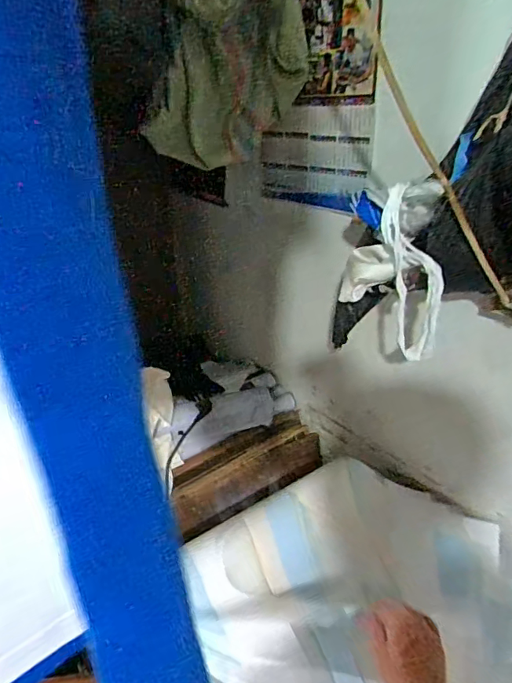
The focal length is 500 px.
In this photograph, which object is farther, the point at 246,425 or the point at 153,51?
the point at 246,425

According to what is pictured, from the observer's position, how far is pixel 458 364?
1120 millimetres

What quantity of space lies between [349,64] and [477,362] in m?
0.631

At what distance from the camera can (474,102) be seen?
72.2 centimetres

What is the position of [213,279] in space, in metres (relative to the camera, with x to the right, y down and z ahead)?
(-0.111, -0.163, 1.326)

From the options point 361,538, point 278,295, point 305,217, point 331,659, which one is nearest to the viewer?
point 331,659

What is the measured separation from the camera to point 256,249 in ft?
4.070

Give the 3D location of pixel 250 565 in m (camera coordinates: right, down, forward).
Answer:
(-0.009, 0.385, 0.860)

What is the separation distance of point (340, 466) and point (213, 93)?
2.621 feet

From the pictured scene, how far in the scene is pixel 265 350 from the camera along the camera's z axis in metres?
1.329

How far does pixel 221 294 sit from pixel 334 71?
0.601 m

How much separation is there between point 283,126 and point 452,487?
84.1cm

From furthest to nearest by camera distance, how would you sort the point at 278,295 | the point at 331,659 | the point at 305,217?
the point at 278,295, the point at 305,217, the point at 331,659

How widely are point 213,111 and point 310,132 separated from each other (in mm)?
201

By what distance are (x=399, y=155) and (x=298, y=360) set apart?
58.3cm

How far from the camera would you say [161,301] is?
1.280 metres

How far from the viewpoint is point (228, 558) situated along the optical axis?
86.4 cm

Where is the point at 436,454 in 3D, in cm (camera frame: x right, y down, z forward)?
(38.5, 24.2, 107.1)

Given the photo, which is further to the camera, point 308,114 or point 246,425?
point 246,425

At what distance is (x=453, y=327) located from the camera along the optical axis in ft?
3.402

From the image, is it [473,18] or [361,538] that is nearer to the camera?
[473,18]

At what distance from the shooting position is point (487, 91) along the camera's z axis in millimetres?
686

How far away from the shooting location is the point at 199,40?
0.951 m
